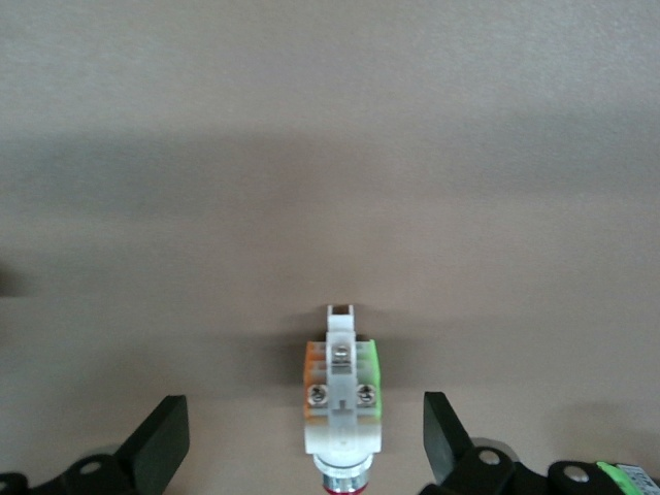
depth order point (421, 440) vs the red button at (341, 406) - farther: point (421, 440)
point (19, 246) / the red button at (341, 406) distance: 14.6 centimeters
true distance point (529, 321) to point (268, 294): 11.6 centimeters
